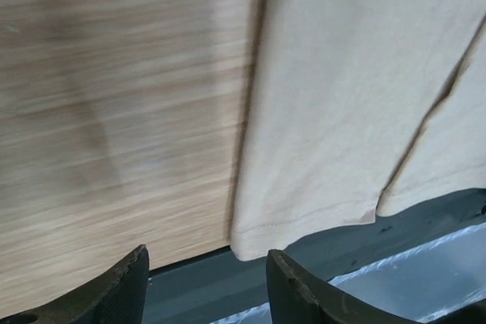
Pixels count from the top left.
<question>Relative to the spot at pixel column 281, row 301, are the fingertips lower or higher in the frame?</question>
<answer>Higher.</answer>
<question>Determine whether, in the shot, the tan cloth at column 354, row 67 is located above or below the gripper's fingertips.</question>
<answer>Above.</answer>
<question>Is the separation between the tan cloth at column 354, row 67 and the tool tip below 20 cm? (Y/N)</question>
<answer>Y.</answer>
